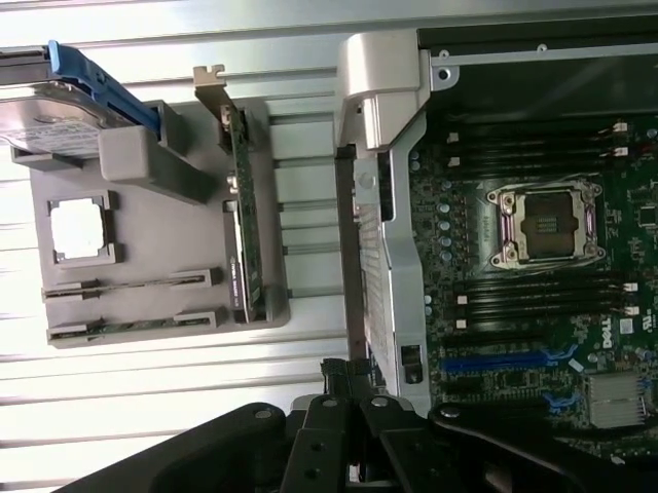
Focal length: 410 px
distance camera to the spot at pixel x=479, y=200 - 35.1 cm
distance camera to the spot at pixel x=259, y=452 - 9.5 cm
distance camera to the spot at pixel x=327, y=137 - 36.9 cm
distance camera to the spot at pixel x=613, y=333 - 35.7 cm
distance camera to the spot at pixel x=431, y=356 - 35.5 cm
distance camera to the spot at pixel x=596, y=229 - 35.4 cm
